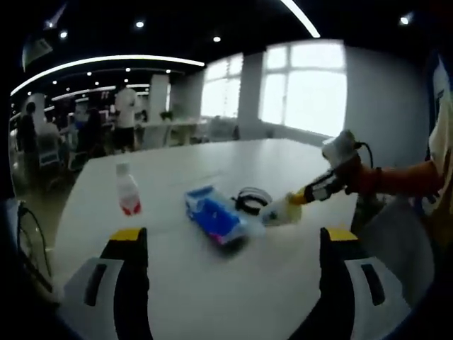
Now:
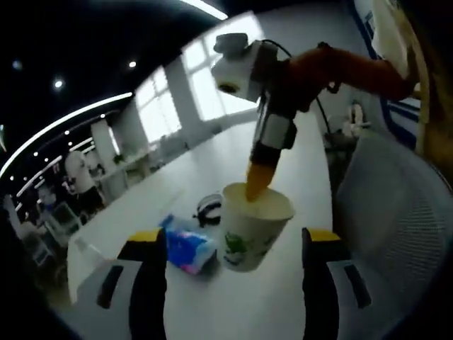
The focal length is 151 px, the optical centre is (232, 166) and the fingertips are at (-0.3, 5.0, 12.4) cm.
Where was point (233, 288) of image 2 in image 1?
[253, 269]
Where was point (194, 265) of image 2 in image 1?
[225, 237]
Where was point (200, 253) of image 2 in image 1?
[235, 230]
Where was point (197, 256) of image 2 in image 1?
[232, 231]
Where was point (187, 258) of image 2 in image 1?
[220, 229]
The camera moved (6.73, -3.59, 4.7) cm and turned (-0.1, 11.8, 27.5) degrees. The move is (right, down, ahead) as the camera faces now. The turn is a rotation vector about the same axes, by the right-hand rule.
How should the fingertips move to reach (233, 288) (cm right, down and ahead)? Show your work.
Match in image 1: (253, 269)
Lens distortion: too large to triangulate
Depth: about 19.6 cm
Right of the camera: about 0.1 cm
Down from the camera: about 21.2 cm
From the fingertips = (right, down, depth) - fingertips = (0.1, 21.2, 19.6) - (-0.3, 5.0, 12.4) = (0.4, 16.2, 7.2) cm
If I closed now, would that point be between the fingertips? no
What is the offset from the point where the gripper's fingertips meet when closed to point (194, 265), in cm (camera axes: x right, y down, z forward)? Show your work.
Match in image 1: (225, 237)
Lens distortion: too large to triangulate
Depth: about 21.8 cm
Right of the camera: about -6.8 cm
Down from the camera: about 17.5 cm
From the fingertips = (right, down, depth) - fingertips = (-6.8, 17.5, 21.8) - (-0.3, 5.0, 12.4) = (-6.5, 12.5, 9.4) cm
If I closed now, would that point be between the fingertips? no
